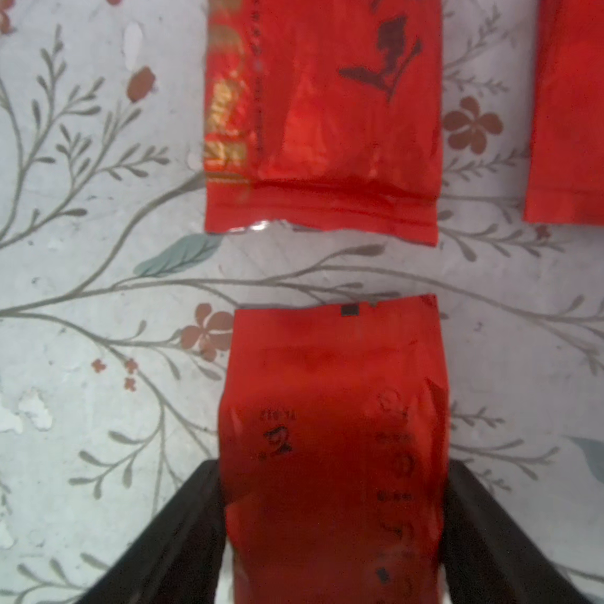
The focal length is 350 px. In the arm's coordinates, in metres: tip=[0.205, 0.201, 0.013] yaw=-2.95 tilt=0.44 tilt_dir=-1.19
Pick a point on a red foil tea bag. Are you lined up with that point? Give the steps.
Red foil tea bag: at (332, 409)
Where the gripper would land: (333, 483)
Gap right in the picture: about 0.001 m
Gap up in the picture: about 0.025 m
Picture right, in the arm's axes = (cos(yaw), sin(yaw)) = (cos(-2.95), sin(-2.95)) = (-0.982, -0.190)
Picture up, in the arm's axes = (-sin(yaw), cos(yaw)) = (0.190, -0.982)
Move = gap right * picture right + gap up * picture up = 0.001 * (-0.982, -0.190) + 0.025 * (0.190, -0.982) = (0.004, -0.025) m
Target = tip + move = (0.205, 0.201) + (0.004, -0.025) = (0.209, 0.176) m
Length of the move = sqrt(0.004^2 + (-0.025)^2) = 0.025 m
Lined up (within 0.02 m)? 0.025 >= 0.02, so no
